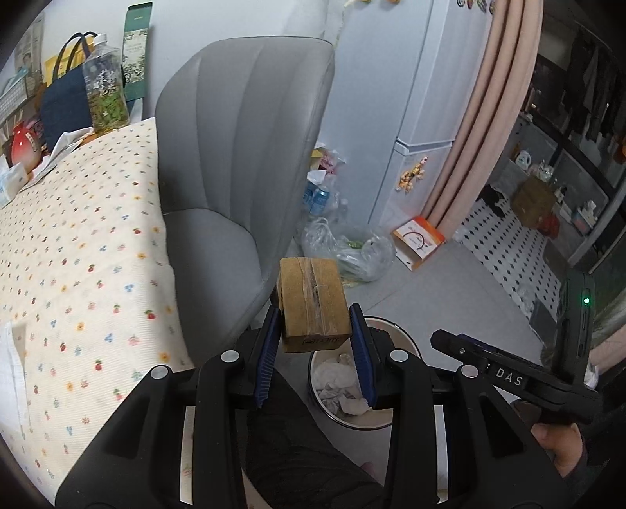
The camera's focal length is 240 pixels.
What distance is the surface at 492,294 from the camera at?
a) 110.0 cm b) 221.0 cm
a)

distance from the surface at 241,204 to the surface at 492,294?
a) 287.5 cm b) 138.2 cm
b)

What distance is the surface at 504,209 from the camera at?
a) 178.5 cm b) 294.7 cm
a)

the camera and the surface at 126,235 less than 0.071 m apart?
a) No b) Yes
a)

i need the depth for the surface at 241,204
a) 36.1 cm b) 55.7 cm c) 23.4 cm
b)

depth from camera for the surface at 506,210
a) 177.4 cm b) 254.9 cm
a)

